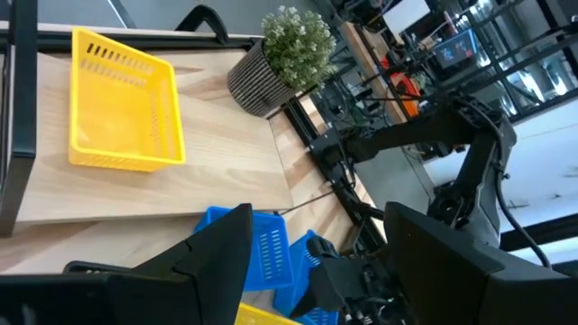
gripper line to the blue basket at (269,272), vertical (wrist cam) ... down by 28 cm
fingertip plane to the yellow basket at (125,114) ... 28 cm
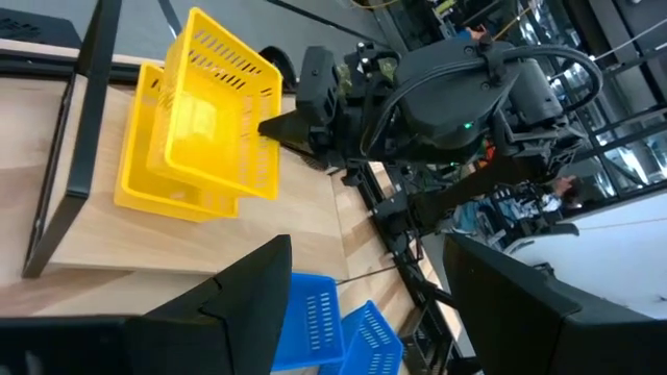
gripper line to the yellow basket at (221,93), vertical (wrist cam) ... up by 3 cm
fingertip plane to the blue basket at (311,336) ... 29 cm
